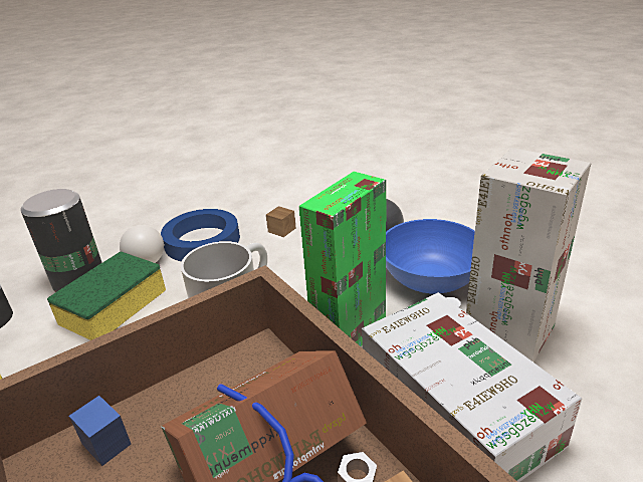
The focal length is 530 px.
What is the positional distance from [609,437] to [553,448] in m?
0.063

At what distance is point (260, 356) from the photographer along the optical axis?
555mm

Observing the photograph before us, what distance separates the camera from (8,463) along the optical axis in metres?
0.463

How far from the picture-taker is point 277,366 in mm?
463

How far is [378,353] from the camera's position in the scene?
1.591 ft

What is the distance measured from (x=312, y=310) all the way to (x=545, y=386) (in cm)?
20.8

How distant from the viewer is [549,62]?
146.1 centimetres

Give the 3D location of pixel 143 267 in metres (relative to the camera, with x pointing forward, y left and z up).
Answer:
(0.644, 0.217, -0.032)

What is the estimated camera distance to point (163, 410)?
0.503 m

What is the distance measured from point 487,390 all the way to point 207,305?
0.274 m

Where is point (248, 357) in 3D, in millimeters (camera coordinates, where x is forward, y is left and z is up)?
(555, 76, -122)

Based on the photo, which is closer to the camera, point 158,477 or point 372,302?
point 158,477

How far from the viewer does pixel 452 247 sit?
2.224 feet

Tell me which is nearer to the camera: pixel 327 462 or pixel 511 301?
pixel 327 462

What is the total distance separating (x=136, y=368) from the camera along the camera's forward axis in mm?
510

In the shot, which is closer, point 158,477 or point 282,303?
point 158,477

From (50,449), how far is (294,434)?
238mm

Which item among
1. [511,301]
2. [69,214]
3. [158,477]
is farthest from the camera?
[69,214]

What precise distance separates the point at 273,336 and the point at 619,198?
22.55 inches

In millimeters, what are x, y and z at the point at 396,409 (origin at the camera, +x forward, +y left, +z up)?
(414, -58, -131)

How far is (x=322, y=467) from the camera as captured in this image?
1.447ft

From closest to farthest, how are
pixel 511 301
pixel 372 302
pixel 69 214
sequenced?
pixel 511 301, pixel 372 302, pixel 69 214

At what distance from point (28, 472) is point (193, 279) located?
0.723 feet
